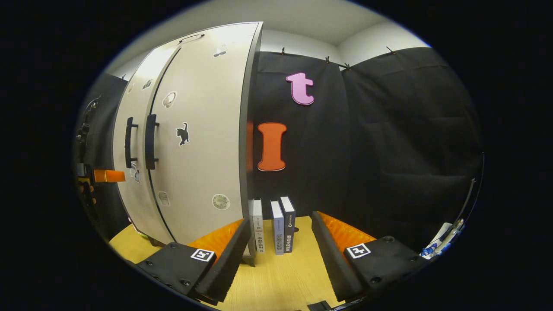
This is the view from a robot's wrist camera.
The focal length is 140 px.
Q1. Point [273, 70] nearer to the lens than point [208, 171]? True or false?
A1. false

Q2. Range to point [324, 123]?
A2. 818 mm

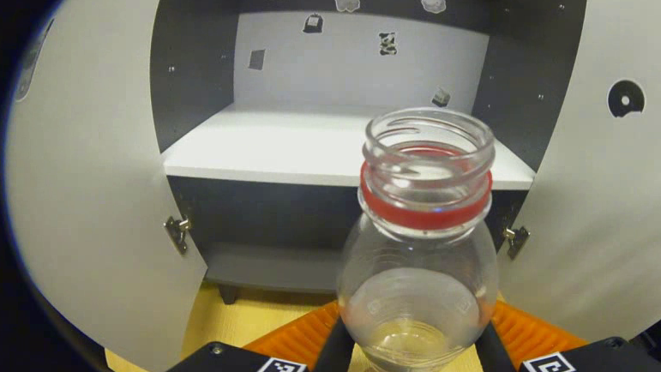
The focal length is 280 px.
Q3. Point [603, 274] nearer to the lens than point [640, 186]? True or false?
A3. false

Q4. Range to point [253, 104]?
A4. 522 mm

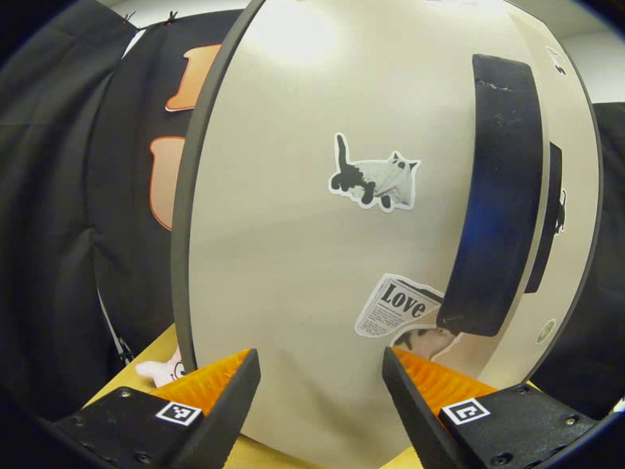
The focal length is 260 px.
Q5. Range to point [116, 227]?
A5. 629 mm

